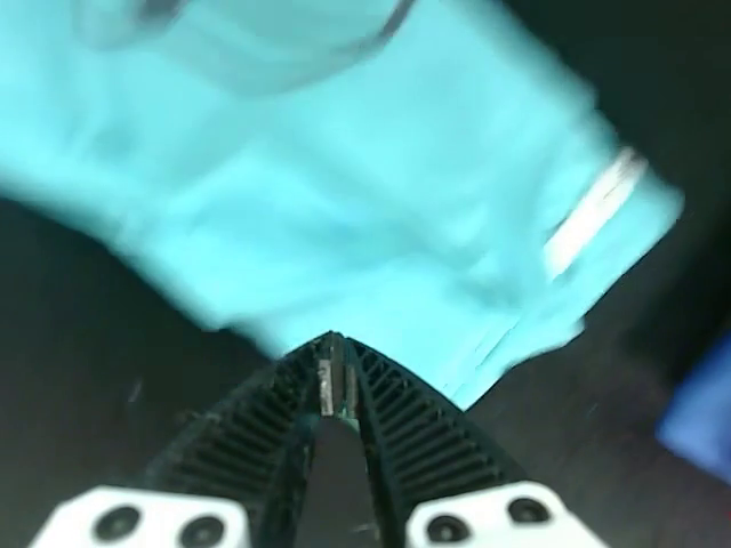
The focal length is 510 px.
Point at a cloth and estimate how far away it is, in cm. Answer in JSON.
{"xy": [382, 199], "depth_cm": 19.9}
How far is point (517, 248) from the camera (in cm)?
20.4
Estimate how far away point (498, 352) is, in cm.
21.5
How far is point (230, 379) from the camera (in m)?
0.220
